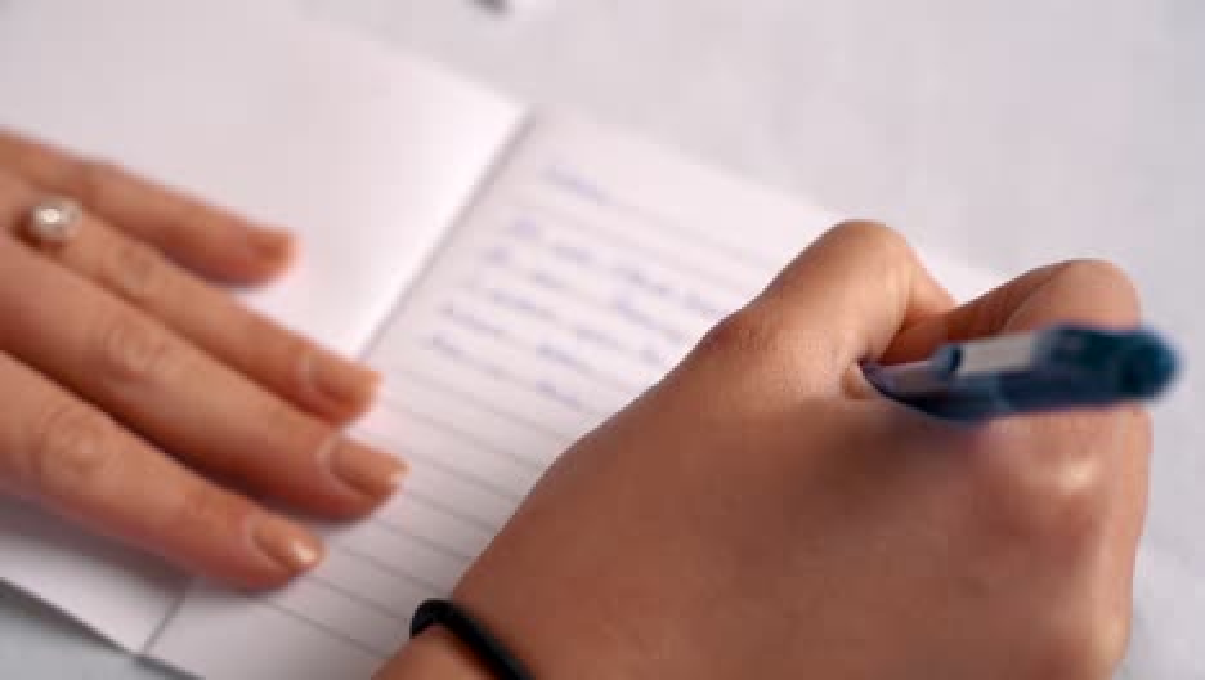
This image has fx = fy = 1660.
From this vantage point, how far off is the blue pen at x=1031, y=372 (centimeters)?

About 28.4cm.

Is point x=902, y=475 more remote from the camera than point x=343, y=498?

Nope

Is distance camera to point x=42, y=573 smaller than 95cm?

Yep

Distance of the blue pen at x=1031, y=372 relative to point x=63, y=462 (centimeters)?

I get 24.3cm.

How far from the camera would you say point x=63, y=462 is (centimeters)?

Somewhere near 41.0cm.

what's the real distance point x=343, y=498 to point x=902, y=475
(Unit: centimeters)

Somewhere around 15.8cm.

